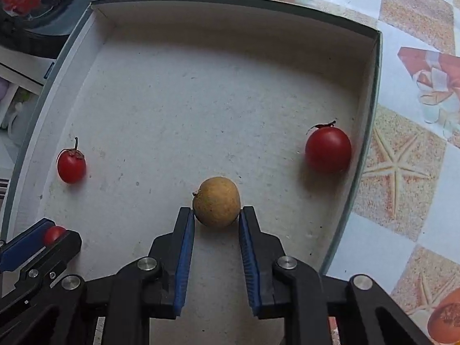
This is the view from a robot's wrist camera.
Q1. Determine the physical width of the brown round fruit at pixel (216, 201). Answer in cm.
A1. 2.2 cm

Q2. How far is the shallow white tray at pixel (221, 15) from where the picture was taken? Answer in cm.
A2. 13.9 cm

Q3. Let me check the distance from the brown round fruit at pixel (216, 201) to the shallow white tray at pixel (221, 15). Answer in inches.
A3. 4.3 in

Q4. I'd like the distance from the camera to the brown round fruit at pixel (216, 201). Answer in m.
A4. 0.112 m

